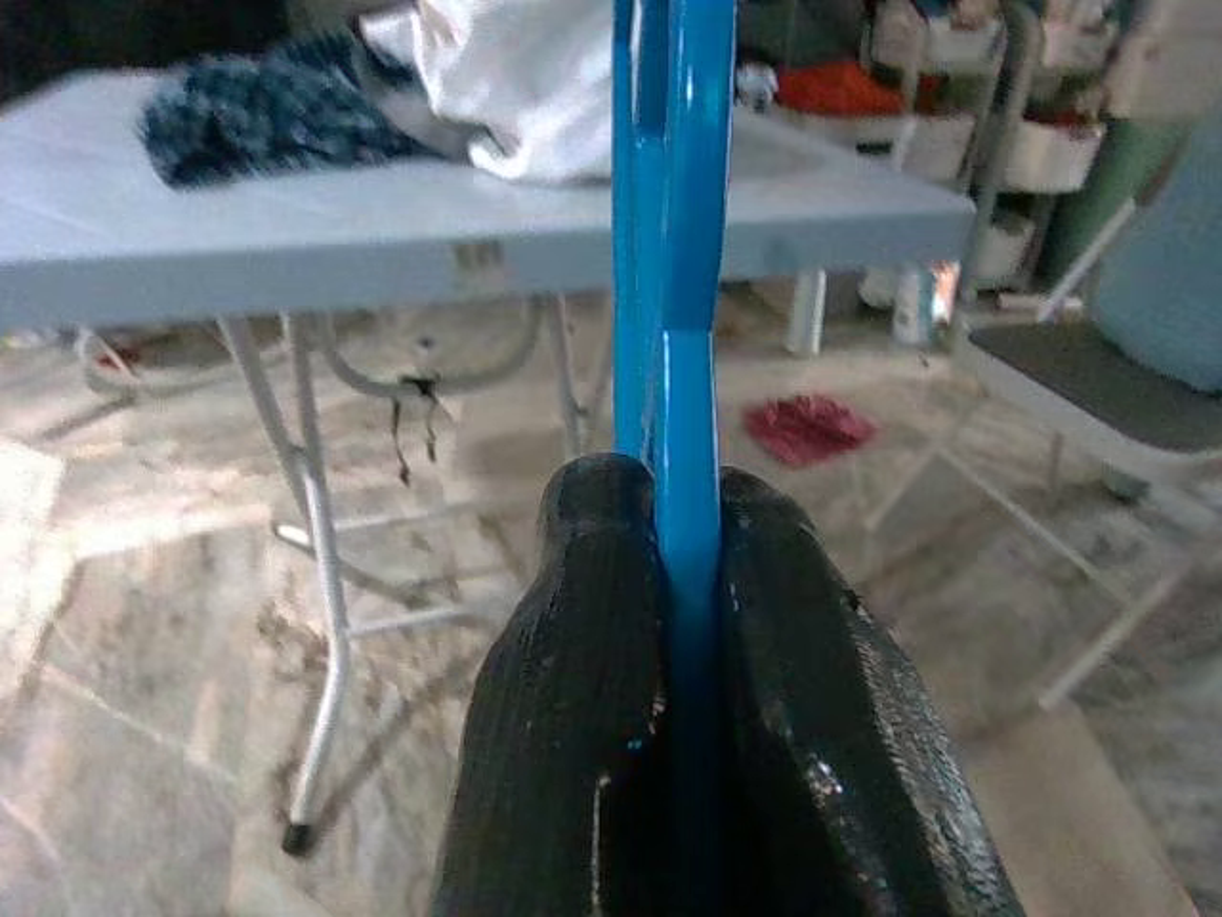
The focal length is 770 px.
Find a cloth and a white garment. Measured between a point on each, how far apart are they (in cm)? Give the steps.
Cloth: pixel (287, 109), depth ≈ 55.6 cm
White garment: pixel (520, 67), depth ≈ 53.8 cm
Difference in the image plane ≈ 17.2 cm
Depth difference = 55.6 - 53.8 = 1.8 cm
Total distance = √(difference in the image plane² + depth difference²) = √(17.2² + 1.8²) = 17.3 cm
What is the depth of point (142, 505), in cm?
131.6
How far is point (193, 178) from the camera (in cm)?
51.2
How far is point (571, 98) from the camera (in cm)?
53.5
